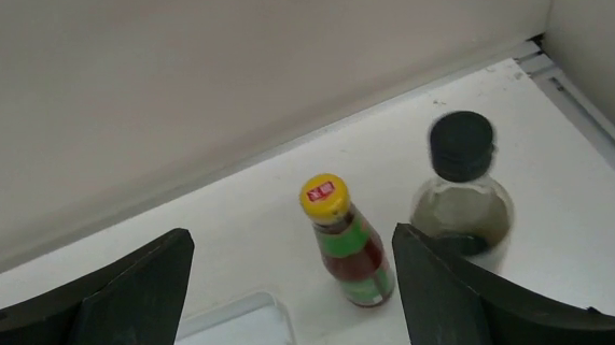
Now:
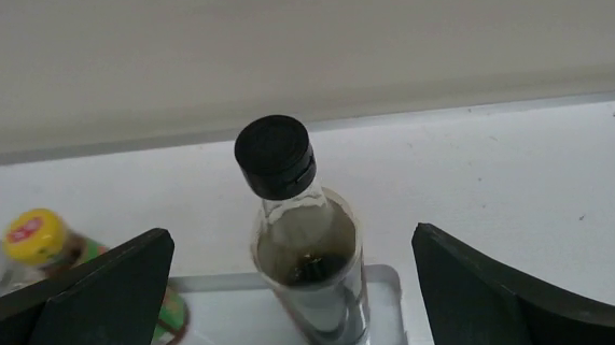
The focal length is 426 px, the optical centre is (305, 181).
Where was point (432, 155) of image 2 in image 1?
[297, 183]
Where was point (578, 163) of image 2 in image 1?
[411, 156]
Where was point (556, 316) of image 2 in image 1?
on the gripper
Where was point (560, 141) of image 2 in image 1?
[395, 141]
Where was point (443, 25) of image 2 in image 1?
[264, 81]
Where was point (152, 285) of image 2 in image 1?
on the gripper
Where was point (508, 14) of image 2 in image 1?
[312, 58]
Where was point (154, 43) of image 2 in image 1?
[39, 164]
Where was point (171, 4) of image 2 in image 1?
[38, 133]
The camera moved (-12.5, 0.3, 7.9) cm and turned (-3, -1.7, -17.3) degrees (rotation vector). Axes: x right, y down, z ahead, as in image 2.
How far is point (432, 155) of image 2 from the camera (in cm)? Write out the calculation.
In image 1: (297, 183)
Lens distortion: small
Corrected for the turn = (297, 183) rotated by (3, 1.7, 17.3) degrees = (313, 160)
Shift in x = 313 − 432 = -119 px
Pixels from centre = 313 − 305 = 8 px
Depth = (focal length × move right − pixels from centre × move ahead) ÷ shift = (426 × (-12.5) − 8 × 7.9) ÷ (-119) = (-5325 − 63.2) ÷ (-119) = -5388.2 ÷ (-119) = 45.3 cm
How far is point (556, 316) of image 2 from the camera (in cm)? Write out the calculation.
In image 1: it moves with the camera, so can't triangulate
Estimated depth ≈ 6.8 cm
